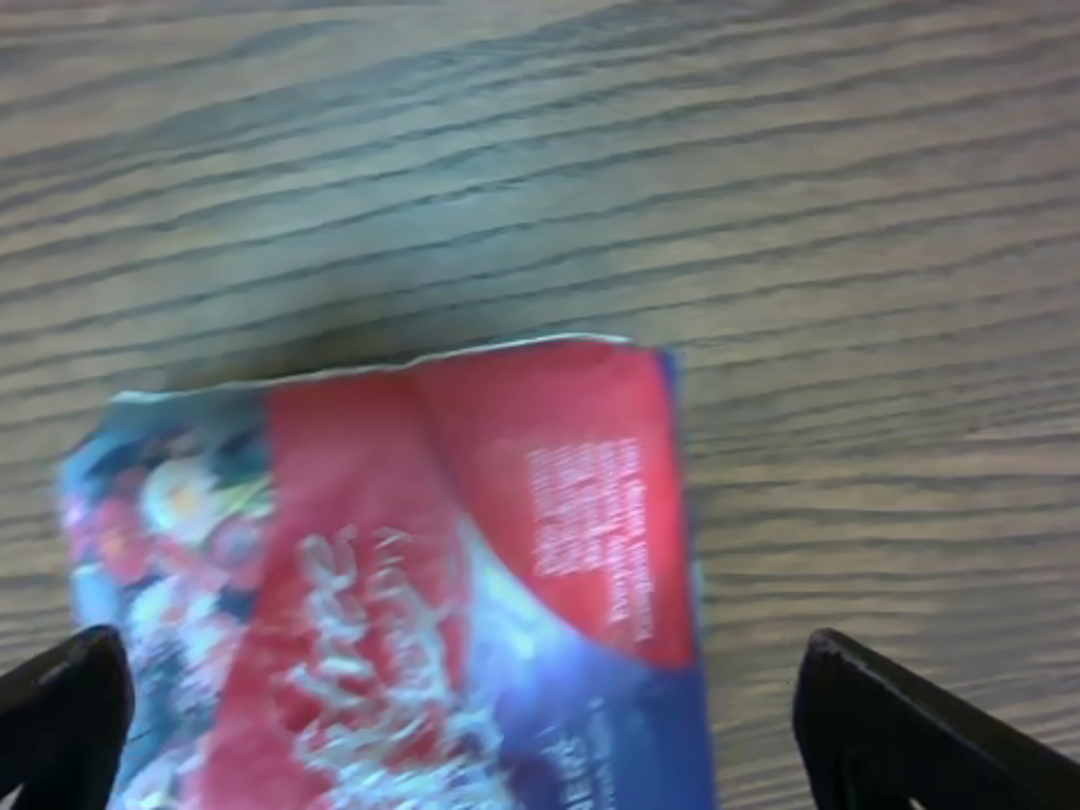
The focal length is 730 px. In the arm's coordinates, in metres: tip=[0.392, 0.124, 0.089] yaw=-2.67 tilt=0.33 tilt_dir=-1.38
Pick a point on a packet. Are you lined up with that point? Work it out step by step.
Packet: pixel (419, 588)
Where the gripper would land: (440, 578)
Gap right in the picture ~ -0.004 m
Gap up in the picture ~ -0.002 m
Picture right, in the arm's axes = (cos(yaw), sin(yaw)) = (cos(-2.67), sin(-2.67)) = (-0.891, -0.454)
Picture up, in the arm's axes = (-sin(yaw), cos(yaw)) = (0.454, -0.891)
Move = gap right * picture right + gap up * picture up = -0.004 * (-0.891, -0.454) + (-0.002) * (0.454, -0.891) = (0.003, 0.004) m
New position = tip + move = (0.392, 0.124) + (0.003, 0.004) = (0.395, 0.128) m
Distance to move = sqrt(0.003**2 + 0.004**2) = 0.005 m
Lined up (within 0.02 m)? 0.005 < 0.02, so yes
